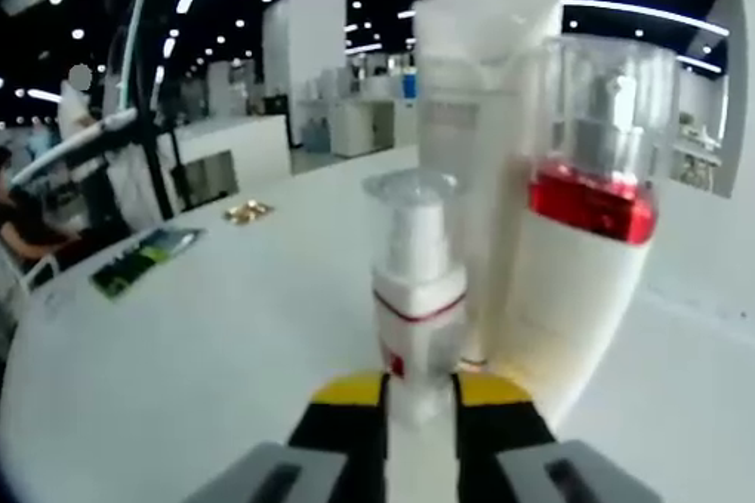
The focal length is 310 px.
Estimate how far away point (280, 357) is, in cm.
17.0
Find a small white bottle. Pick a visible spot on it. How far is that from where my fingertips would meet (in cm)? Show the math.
Where the fingertips would meet: at (447, 362), depth ≈ 12.8 cm
Small white bottle: at (419, 283), depth ≈ 9.6 cm
Ahead = object depth - fingertip depth = 9.6 - 12.8 = -3.2 cm
Right of the fingertips ≈ -1.2 cm
Down from the fingertips ≈ -4.1 cm
Straight-line distance = sqrt(ahead^2 + right^2 + down^2) = sqrt((-3.2)^2 + (-1.2)^2 + (-4.1)^2) = 5.3 cm
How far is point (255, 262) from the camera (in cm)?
26.8
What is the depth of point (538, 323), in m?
0.088
